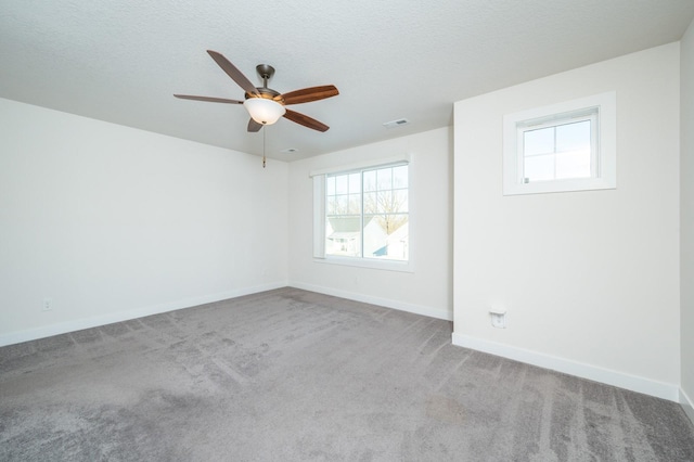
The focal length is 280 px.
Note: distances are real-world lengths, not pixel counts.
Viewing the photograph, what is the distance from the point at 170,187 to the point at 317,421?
12.8ft

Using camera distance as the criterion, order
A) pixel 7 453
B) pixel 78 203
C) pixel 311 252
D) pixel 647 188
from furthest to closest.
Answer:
pixel 311 252 → pixel 78 203 → pixel 647 188 → pixel 7 453

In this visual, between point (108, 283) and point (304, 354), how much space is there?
287cm

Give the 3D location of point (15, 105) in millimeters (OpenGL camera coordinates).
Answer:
(-3576, 1352, -2969)

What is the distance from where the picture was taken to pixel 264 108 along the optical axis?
84.4 inches

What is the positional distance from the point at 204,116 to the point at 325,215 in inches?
101

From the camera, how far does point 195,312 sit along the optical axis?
4.00m

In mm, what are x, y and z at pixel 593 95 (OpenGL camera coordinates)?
(2027, 1109, -2260)

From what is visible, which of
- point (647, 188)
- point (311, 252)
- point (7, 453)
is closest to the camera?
point (7, 453)

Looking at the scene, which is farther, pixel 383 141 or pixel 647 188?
pixel 383 141

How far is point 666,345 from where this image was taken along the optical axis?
2021 mm

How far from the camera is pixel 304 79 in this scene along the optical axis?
2479 millimetres

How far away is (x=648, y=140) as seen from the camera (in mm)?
2068

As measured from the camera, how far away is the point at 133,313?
12.4ft

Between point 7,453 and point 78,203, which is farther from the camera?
point 78,203

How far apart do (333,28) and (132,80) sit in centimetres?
197

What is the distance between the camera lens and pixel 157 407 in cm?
190

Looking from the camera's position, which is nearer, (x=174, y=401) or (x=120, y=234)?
(x=174, y=401)

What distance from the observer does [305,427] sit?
67.3 inches

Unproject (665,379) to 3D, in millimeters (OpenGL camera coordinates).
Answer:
(2328, -1083, -2012)

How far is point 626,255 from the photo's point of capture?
7.07 ft

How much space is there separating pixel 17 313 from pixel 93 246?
3.06 ft

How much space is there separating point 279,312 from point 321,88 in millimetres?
3064
